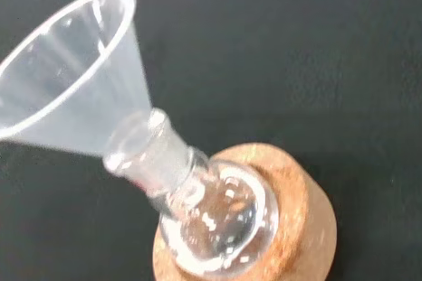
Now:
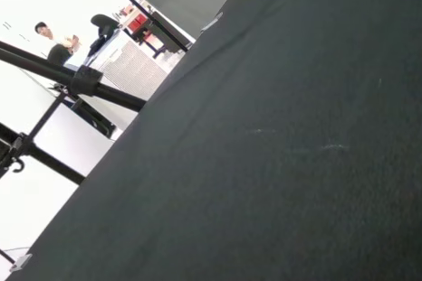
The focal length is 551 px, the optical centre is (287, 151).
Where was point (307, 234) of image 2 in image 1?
[329, 51]
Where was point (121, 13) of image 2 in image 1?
out of view
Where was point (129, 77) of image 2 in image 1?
out of view
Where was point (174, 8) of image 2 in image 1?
out of view
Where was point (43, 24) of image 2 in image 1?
out of view
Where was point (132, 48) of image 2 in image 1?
out of view
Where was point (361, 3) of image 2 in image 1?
out of view
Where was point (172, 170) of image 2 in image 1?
out of view
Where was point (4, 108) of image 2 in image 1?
out of view
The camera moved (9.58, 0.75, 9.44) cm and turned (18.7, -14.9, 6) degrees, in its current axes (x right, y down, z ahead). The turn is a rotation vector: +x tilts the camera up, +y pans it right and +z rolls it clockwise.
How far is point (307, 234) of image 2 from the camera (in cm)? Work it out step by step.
In image 1: (329, 51)
Lens distortion: small
With the camera's turn undone = (329, 51) rotated by (-18.7, 14.9, -6) degrees = (478, 221)
Parallax in x = 478 - 307 = 171 px
Pixels from centre = 478 - 287 = 191 px
Depth = (focal length * move right - pixels from centre * move ahead) / parallax = (551 * 9.58 - 191 * 9.44) / 171 = (5278.58 - 1803.04) / 171 = 3475.54 / 171 = 20.3 cm
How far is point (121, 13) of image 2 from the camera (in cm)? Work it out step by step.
In image 1: out of view, so can't triangulate
Depth by eye ~ 505.9 cm
